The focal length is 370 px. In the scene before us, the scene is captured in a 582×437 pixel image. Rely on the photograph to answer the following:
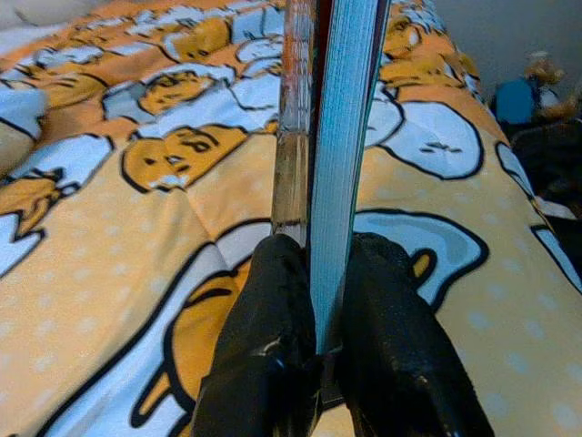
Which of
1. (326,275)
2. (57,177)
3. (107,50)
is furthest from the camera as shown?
(107,50)

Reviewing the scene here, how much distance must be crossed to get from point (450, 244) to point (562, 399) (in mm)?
98

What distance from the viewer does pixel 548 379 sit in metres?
0.186

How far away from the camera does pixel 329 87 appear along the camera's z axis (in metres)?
0.069

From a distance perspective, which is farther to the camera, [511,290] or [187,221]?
[187,221]

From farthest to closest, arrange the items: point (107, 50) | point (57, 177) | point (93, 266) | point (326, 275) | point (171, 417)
point (107, 50), point (57, 177), point (93, 266), point (171, 417), point (326, 275)

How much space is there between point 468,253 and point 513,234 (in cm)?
4.8

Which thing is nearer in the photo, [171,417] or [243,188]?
[171,417]

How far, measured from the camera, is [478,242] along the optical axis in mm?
247

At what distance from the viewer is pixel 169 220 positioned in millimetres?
295

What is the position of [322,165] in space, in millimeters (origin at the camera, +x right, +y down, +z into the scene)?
(6, -9, 71)

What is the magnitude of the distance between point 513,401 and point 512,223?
0.137m

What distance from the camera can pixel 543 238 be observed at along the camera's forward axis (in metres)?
0.269

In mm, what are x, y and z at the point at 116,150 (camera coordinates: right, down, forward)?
(-186, -67, 391)

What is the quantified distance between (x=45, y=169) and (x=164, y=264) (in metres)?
0.220

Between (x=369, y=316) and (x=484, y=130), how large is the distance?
37.8 cm

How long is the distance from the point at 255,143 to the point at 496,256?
0.780 ft

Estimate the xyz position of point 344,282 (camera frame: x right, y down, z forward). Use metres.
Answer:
(0.010, 0.014, 0.074)

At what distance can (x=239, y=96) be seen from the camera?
47.5cm

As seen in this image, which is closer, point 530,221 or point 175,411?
point 175,411

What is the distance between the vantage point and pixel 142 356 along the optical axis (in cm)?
20.9

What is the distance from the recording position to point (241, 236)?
27.0 cm

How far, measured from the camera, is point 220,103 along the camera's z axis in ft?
1.524
